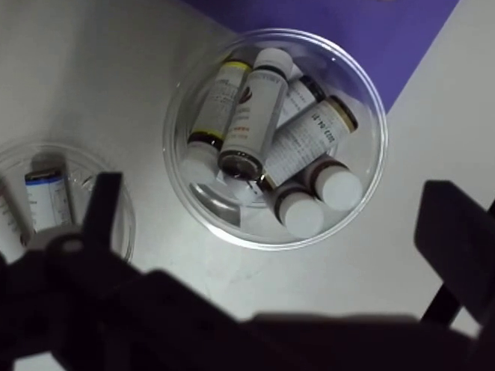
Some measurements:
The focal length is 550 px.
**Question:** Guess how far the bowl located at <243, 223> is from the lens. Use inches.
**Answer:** Looks like 12.5 in.

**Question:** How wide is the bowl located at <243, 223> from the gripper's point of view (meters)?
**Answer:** It's about 0.133 m across.

